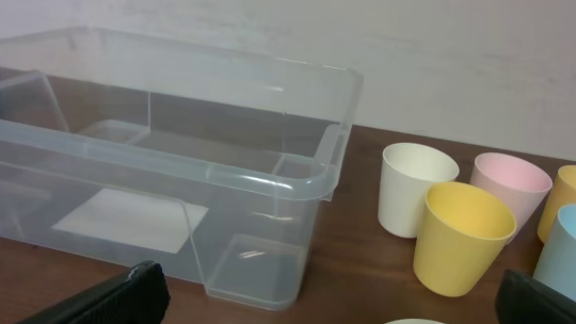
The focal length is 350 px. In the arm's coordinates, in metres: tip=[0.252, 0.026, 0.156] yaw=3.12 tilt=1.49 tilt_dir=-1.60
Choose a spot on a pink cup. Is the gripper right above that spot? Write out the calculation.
Pink cup: at (513, 176)
Spot straight below the gripper: below the picture
Gap right in the picture ≈ 0.216 m
Gap up in the picture ≈ 0.266 m
Picture right, in the arm's axes = (cos(yaw), sin(yaw)) = (cos(3.12), sin(3.12)) = (-1.000, 0.022)
Picture up, in the arm's axes = (-sin(yaw), cos(yaw)) = (-0.022, -1.000)
Move = gap right × picture right + gap up × picture up = 0.216 × (-1.000, 0.022) + 0.266 × (-0.022, -1.000) = (-0.222, -0.261) m
Goal = tip + move = (0.252, 0.026) + (-0.222, -0.261) = (0.030, -0.235) m
Length of the move = √((-0.222)² + (-0.261)²) = 0.343 m
Lined up (within 0.02 m)? 0.343 ≥ 0.02, so no
